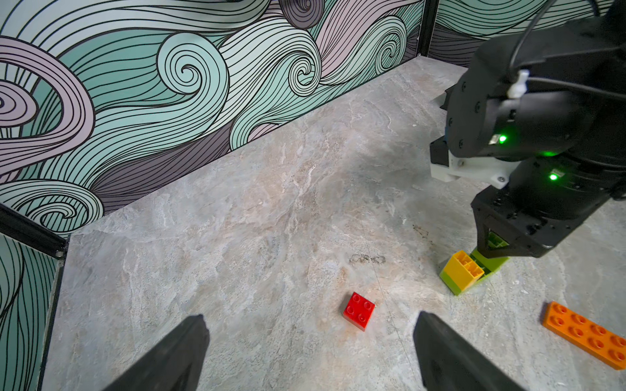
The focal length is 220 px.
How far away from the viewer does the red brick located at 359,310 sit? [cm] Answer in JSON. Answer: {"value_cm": 29.1}
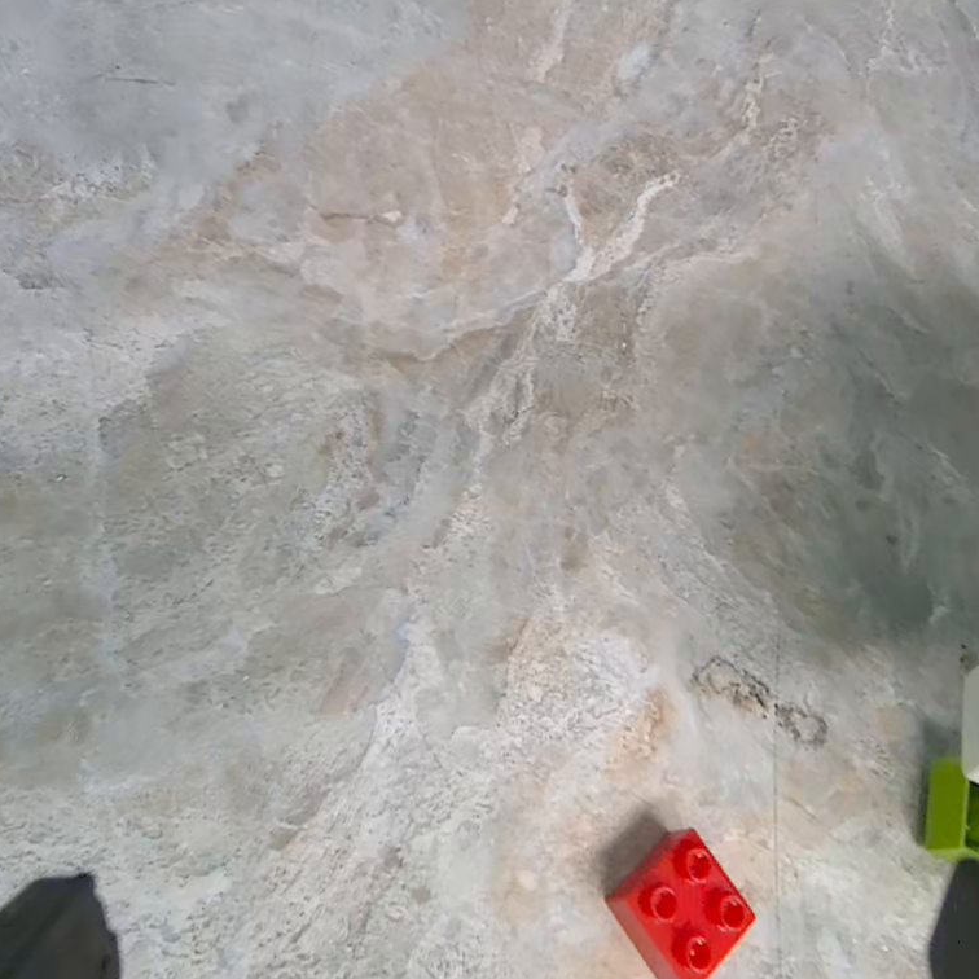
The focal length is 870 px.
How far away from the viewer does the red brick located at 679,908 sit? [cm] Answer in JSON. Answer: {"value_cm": 26.9}
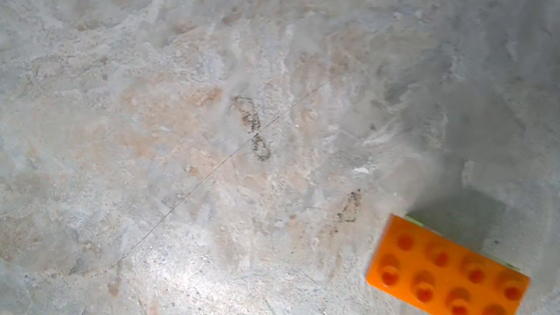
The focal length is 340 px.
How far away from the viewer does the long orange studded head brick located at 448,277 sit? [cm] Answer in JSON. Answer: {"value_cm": 15.1}
